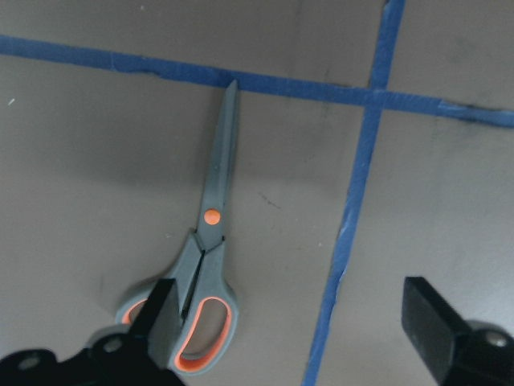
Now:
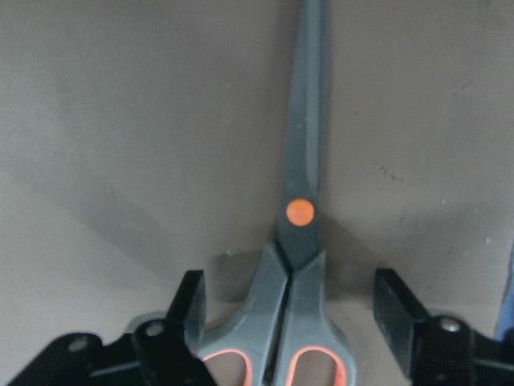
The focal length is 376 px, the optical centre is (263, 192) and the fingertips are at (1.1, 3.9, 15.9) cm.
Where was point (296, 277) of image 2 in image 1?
[206, 255]
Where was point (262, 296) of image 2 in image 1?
[184, 264]
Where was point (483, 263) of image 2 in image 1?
[317, 257]
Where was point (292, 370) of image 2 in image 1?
[200, 309]
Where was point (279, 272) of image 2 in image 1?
[196, 251]
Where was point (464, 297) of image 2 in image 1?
[306, 276]
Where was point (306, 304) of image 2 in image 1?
[211, 271]
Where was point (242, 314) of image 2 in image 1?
[170, 273]
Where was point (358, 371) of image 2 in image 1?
[240, 314]
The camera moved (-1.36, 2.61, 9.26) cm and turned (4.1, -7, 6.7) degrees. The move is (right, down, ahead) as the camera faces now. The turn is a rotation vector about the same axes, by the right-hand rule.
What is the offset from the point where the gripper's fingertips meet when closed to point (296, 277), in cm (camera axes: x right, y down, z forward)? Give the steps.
Match in image 1: (206, 255)
Lens distortion: small
Corrected for the turn = (206, 255) rotated by (-4.1, 7, -6.7) degrees = (261, 286)
Shift in x = 261 − 296 = -35 px
Pixels from centre = 261 − 263 = -2 px
Depth = (focal length × move right − pixels from centre × move ahead) / shift = (376 × (-1.36) − (-2) × 9.26) / (-35) = (-511.36 − (-18.52)) / (-35) = -492.84 / (-35) = 14.1 cm
Right of the camera = (x − centre x) × depth / focal length = (296 − 263) × 14.1 / 376 = 1.2 cm
Down from the camera = (y − centre y) × depth / focal length = (277 − 192) × 14.1 / 376 = 3.2 cm
Offset = (right, down, depth) − fingertips = (1.2, 3.2, 14.1) − (1.1, 3.9, 15.9) = (0.1, -0.7, -1.8) cm
Between the fingers? maybe
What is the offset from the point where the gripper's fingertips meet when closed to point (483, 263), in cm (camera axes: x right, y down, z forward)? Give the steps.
Match in image 1: (317, 257)
Lens distortion: small
Corrected for the turn = (317, 257) rotated by (-4.1, 7, -6.7) degrees = (375, 277)
Shift in x = 375 − 483 = -108 px
Pixels from centre = 375 − 263 = 112 px
Depth = (focal length × move right − pixels from centre × move ahead) / shift = (376 × (-1.36) − 112 × 9.26) / (-108) = (-511.36 − 1037.12) / (-108) = -1548.48 / (-108) = 14.3 cm
Right of the camera = (x − centre x) × depth / focal length = (483 − 263) × 14.3 / 376 = 8.4 cm
Down from the camera = (y − centre y) × depth / focal length = (263 − 192) × 14.3 / 376 = 2.7 cm
Offset = (right, down, depth) − fingertips = (8.4, 2.7, 14.3) − (1.1, 3.9, 15.9) = (7.3, -1.2, -1.6) cm
Between the fingers? no
